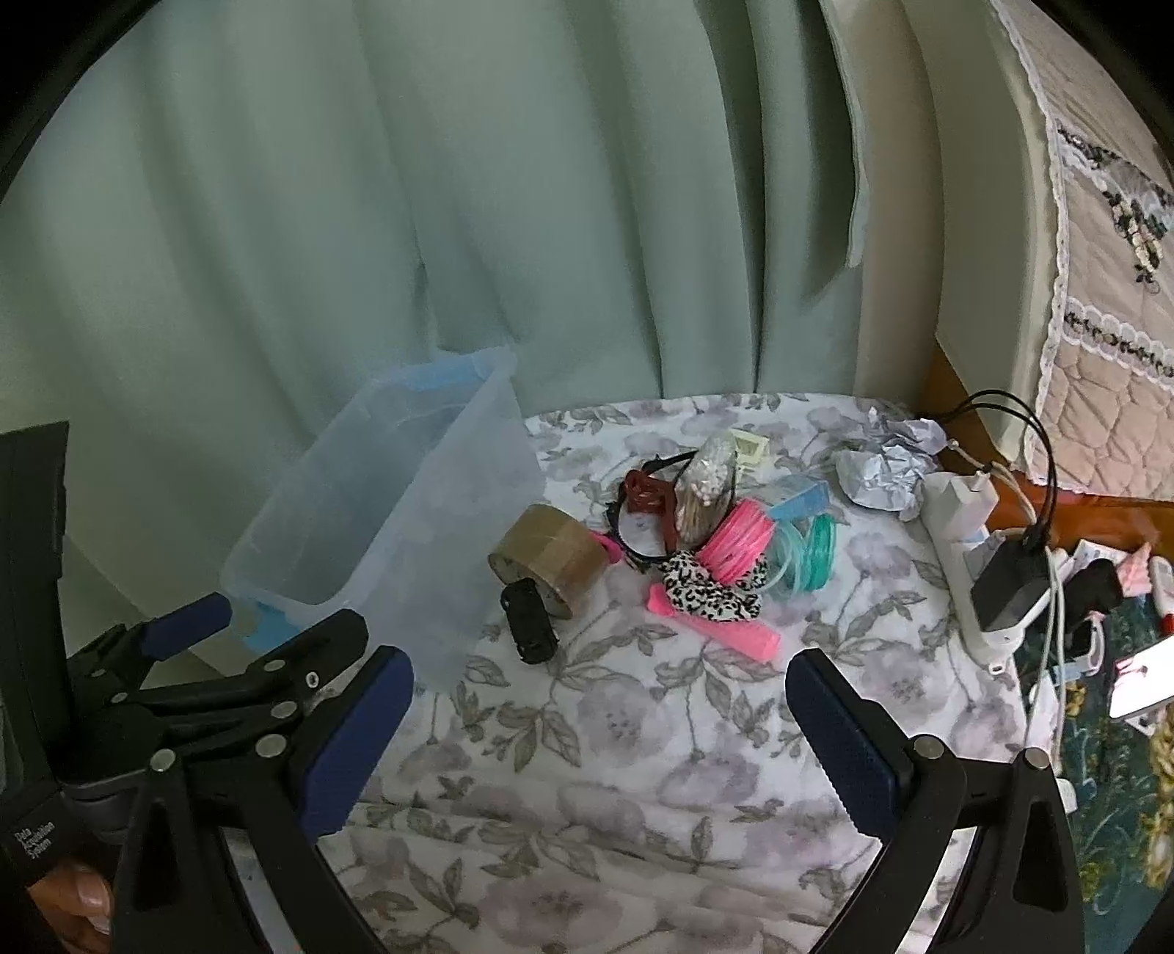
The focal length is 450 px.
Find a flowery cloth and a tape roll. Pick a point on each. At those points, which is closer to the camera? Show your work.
Flowery cloth: pixel (633, 793), depth: about 26.3 cm
Tape roll: pixel (548, 548), depth: about 34.0 cm
Depths: 26.3 < 34.0
Closer to the camera: flowery cloth
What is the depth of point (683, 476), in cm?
36.4
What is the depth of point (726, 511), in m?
0.378
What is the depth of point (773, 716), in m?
0.275
